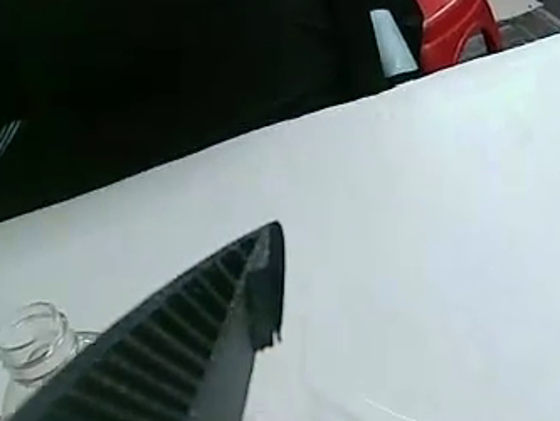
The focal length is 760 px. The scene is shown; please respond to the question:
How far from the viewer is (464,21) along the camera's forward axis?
131.2cm

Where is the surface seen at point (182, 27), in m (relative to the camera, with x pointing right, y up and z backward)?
(-0.074, 0.139, -0.573)

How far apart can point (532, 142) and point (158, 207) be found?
0.218 m

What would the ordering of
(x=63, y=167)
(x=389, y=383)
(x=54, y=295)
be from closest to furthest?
(x=389, y=383), (x=54, y=295), (x=63, y=167)

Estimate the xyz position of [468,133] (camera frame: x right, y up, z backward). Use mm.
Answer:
(104, 42, -418)

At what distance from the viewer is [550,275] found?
1.050 feet

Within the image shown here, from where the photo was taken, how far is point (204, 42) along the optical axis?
23.14 inches

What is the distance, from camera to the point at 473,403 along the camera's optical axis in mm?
289

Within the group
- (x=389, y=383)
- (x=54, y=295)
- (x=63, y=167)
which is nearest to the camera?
(x=389, y=383)

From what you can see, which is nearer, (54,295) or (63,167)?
(54,295)

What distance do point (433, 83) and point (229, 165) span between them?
0.138 meters

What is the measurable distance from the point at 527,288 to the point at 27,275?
0.279m

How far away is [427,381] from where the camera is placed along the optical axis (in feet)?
0.989

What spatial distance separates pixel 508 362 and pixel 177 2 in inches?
14.66

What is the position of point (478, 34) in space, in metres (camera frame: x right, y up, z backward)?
(0.369, 0.325, -1.386)

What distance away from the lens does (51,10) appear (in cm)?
54.3

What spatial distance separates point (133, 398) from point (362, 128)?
0.374 m

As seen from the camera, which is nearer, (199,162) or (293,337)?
(293,337)

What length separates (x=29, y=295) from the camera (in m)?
0.434

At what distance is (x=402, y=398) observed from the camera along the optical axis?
300 mm

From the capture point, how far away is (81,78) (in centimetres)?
58.8

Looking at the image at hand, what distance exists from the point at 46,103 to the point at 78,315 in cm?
25.1
